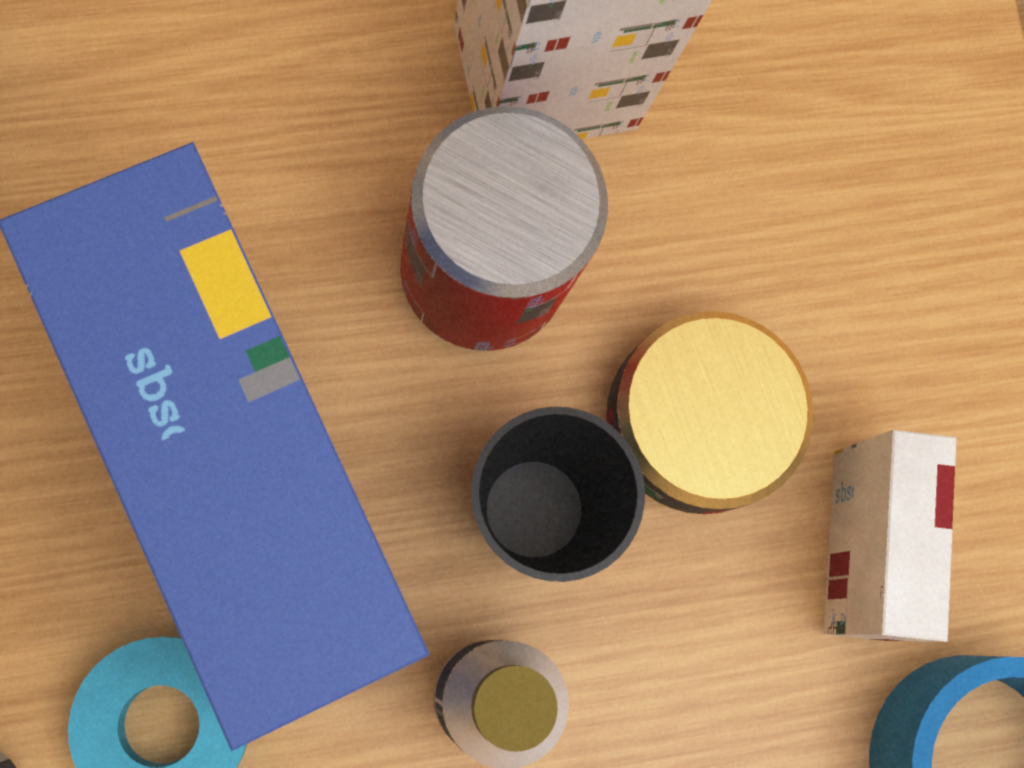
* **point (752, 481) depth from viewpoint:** 23.6 in
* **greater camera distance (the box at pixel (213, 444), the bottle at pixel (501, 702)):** the bottle
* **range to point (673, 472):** 23.5 in
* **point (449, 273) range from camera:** 20.7 in
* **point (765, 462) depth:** 23.7 in
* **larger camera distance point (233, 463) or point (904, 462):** point (904, 462)
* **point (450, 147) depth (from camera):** 20.9 in
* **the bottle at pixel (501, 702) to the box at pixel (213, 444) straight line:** 6.2 in
